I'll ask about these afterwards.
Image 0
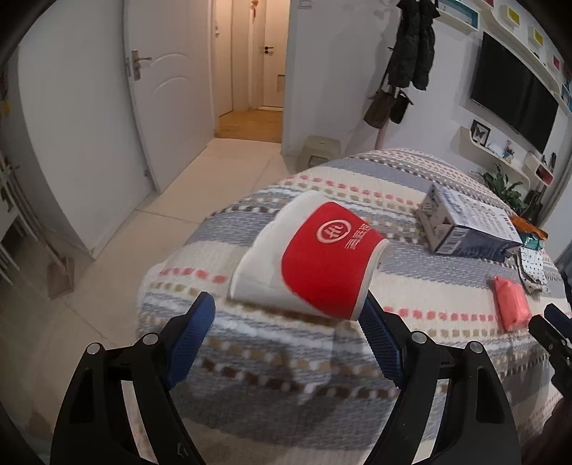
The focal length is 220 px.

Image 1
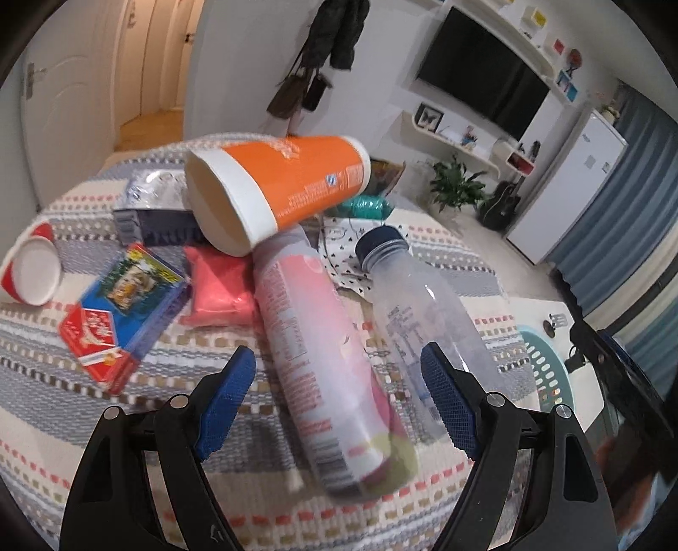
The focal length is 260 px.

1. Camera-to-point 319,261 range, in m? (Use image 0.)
0.12
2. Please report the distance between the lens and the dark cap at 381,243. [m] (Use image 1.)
0.19
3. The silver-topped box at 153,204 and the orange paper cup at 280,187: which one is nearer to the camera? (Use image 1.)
orange paper cup
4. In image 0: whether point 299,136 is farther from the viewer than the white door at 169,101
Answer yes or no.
Yes
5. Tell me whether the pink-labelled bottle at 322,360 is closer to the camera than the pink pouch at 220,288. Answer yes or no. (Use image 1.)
Yes
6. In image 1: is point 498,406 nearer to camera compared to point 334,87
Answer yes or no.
Yes
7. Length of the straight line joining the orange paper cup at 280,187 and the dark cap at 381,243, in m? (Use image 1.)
0.10
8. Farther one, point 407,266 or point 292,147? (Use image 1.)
point 407,266
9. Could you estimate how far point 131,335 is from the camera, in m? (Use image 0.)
0.74
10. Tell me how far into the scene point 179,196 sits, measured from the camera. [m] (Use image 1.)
0.15
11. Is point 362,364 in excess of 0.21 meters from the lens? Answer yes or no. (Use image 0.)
No
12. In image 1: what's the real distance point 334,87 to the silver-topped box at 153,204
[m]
1.56
